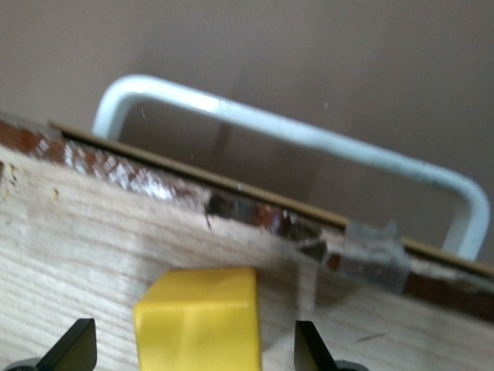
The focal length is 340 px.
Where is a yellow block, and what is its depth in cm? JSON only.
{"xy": [196, 318], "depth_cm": 12.9}
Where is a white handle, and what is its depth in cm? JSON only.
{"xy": [129, 90], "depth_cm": 14.5}
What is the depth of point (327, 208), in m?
0.284
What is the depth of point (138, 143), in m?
0.298
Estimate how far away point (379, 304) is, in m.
0.175
